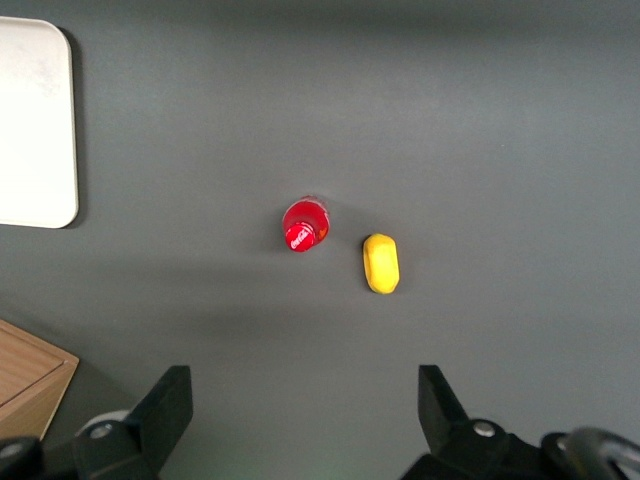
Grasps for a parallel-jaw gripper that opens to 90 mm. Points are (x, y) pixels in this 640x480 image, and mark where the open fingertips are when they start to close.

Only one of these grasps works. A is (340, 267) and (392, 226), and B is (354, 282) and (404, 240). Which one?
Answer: B

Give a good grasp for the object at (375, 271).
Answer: [[357, 264], [403, 259]]

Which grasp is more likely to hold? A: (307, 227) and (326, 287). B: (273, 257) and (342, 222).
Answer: B

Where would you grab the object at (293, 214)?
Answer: [[282, 200], [327, 253]]

